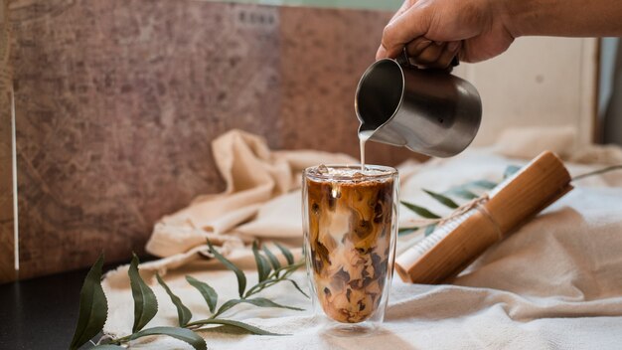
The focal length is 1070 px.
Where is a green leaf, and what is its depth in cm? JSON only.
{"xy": [236, 325], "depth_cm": 81.0}
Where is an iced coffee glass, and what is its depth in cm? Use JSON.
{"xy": [350, 243], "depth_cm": 81.7}
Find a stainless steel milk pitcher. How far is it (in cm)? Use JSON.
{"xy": [417, 107], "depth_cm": 85.9}
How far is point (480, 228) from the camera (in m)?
0.930
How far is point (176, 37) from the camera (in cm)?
115.4
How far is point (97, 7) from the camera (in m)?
1.070
